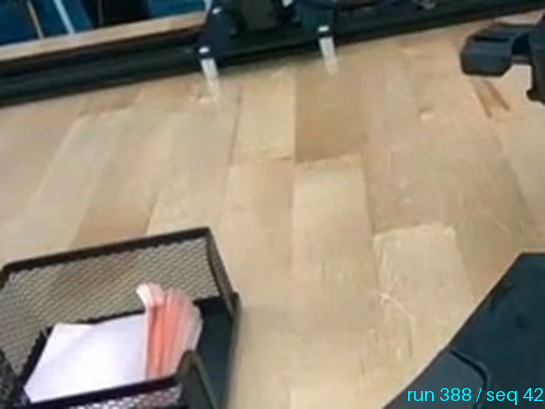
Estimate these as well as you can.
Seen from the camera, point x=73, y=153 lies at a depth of 64.6 cm.
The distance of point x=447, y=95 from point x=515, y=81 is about 5.6 cm.
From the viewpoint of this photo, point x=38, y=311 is 42.7 cm away.
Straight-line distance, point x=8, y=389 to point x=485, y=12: 54.2 cm.
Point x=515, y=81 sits 57.3 cm from the camera.
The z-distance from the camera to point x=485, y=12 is 69.3 cm.
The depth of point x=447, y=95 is 57.9 cm.
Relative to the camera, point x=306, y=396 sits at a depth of 36.0 cm.
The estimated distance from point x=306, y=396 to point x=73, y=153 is 35.5 cm.
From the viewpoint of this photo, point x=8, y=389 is 31.1 cm away.
